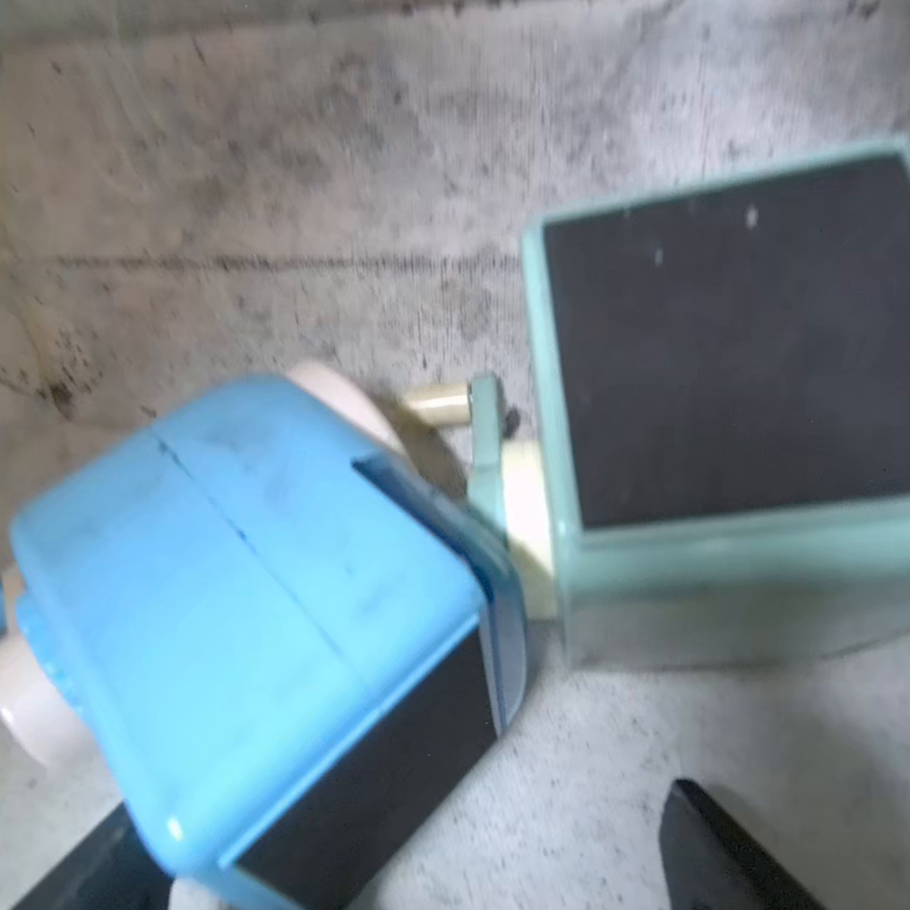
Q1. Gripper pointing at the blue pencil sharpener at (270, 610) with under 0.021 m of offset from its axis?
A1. No

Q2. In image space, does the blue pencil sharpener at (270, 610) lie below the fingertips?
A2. No

